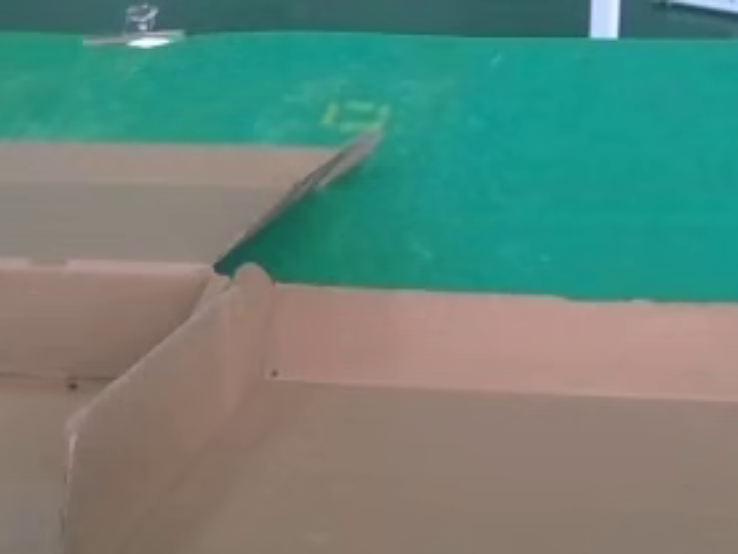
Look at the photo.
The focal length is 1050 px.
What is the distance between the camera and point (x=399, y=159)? From the lens, point (x=399, y=159) is about 59.3cm away.
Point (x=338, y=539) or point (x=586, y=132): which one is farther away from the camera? Of point (x=338, y=539) and point (x=586, y=132), the one farther from the camera is point (x=586, y=132).
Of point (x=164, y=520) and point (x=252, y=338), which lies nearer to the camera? Of point (x=252, y=338) and point (x=164, y=520), the one nearer the lens is point (x=164, y=520).
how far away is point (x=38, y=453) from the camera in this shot Along the camera's viewing axis, point (x=38, y=453) is 41.7cm out.
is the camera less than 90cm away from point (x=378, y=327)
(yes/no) yes
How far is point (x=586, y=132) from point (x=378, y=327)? The 3D distance between point (x=586, y=132) and point (x=378, y=327) comes to 23.8cm.
